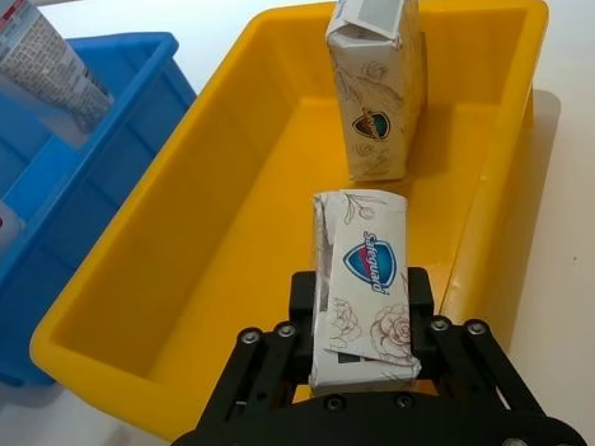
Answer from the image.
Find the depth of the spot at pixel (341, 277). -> Roughly 14.9 centimeters.
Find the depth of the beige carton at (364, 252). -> Roughly 15.1 centimeters.
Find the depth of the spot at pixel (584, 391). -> Roughly 19.4 centimeters.
